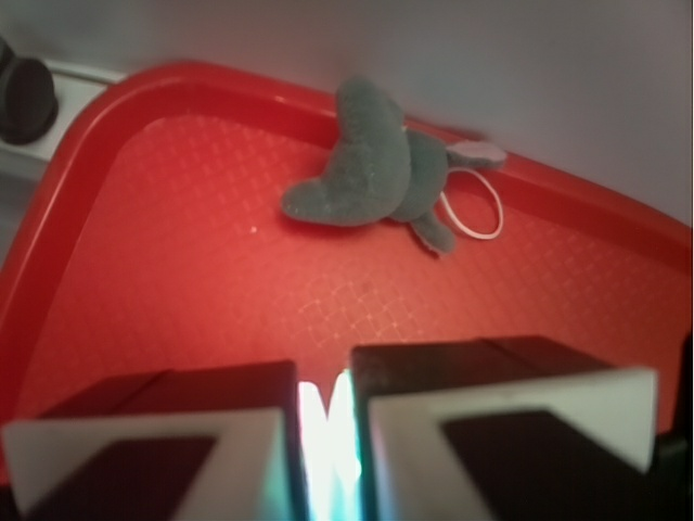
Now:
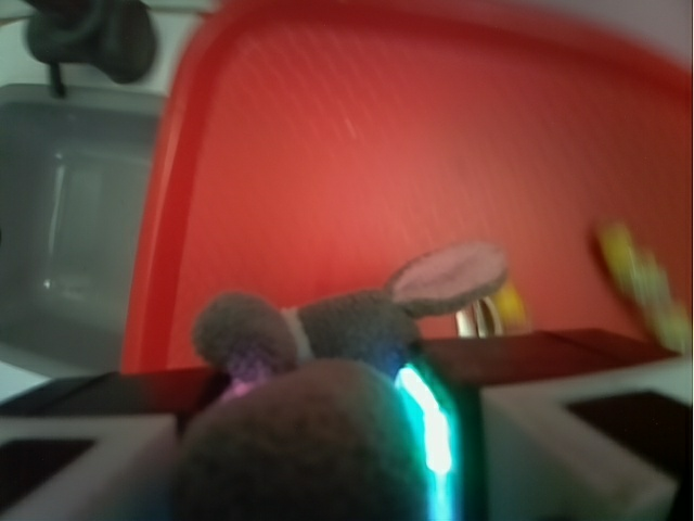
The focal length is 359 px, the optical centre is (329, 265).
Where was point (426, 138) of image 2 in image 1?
[331, 244]
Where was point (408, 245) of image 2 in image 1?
[305, 358]
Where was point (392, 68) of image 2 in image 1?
[301, 171]
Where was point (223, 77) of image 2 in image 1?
[119, 153]
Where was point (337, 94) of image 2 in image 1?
[242, 189]
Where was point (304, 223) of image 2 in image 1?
[187, 324]
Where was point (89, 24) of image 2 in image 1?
out of view
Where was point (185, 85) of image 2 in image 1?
[72, 154]
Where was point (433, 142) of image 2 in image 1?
[338, 249]
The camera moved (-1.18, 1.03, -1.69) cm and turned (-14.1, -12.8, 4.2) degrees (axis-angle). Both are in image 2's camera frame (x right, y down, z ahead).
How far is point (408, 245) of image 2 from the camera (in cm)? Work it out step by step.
In image 1: (305, 358)
Lens distortion: small
Without the rotation = (305, 358) rotated by (14.1, 12.8, -4.2) degrees = (389, 266)
Parallax in y = 266 - 245 = 21 px
Pixels from centre = 266 - 265 = 1 px
Depth = (focal length * move down - pixels from centre * move ahead) / parallax = (359 * 1.03 - 1 * (-1.69)) / 21 = (369.77 - (-1.69)) / 21 = 371.46 / 21 = 17.7 cm
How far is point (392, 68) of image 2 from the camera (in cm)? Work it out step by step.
In image 1: (301, 171)
Lens distortion: small
Without the rotation = (301, 171) rotated by (14.1, 12.8, -4.2) degrees = (372, 66)
Parallax in x = 372 - 392 = -20 px
Pixels from centre = 372 - 329 = 43 px
Depth = (focal length * move right - pixels from centre * move ahead) / parallax = (359 * (-1.18) - 43 * (-1.69)) / (-20) = (-423.62 - (-72.67)) / (-20) = -350.95 / (-20) = 17.5 cm
